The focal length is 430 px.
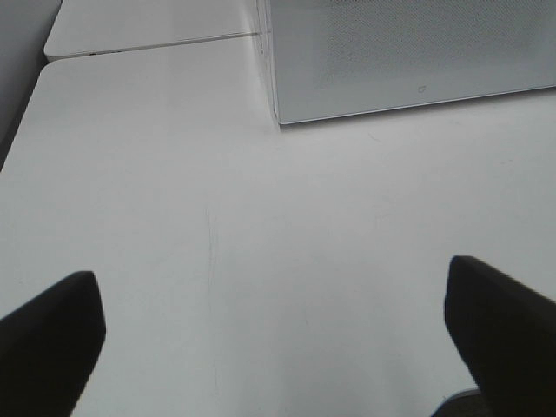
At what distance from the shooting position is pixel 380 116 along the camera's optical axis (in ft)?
1.815

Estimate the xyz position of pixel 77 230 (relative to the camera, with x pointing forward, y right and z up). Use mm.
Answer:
(471, -217, -45)

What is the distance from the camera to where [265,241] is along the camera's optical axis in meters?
0.441

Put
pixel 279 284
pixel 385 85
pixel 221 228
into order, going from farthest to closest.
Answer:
1. pixel 385 85
2. pixel 221 228
3. pixel 279 284

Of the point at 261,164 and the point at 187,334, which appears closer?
the point at 187,334

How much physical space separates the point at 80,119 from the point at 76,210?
0.565 feet

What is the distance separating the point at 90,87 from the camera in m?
0.653

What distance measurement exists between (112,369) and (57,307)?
0.311 m

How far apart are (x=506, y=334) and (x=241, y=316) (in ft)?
1.039

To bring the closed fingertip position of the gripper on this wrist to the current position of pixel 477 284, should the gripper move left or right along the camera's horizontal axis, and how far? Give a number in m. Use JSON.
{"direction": "right", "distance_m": 0.049}

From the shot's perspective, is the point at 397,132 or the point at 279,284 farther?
the point at 397,132

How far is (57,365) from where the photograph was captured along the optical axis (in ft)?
0.322

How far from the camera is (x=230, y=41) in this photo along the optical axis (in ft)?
2.329

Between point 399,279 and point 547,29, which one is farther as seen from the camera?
point 547,29

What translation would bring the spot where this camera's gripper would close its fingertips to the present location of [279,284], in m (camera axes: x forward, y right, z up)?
(0.286, 0.003, -0.058)

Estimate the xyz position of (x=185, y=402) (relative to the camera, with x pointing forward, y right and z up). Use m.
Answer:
(0.345, -0.072, -0.170)

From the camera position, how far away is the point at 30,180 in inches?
20.88

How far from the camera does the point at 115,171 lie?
52.8cm

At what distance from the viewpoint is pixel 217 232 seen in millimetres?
454

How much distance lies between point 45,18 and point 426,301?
2.666 ft

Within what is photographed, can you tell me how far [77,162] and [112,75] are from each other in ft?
0.634

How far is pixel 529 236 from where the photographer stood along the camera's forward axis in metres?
0.420

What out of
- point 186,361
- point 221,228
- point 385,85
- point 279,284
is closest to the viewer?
point 186,361

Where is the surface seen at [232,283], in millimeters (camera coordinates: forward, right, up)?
(412, -42, -90)

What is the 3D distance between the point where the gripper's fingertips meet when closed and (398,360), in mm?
275

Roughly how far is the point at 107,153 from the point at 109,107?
9.8 cm

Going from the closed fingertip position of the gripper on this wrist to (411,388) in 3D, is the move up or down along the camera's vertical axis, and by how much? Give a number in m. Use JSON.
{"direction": "down", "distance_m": 0.124}
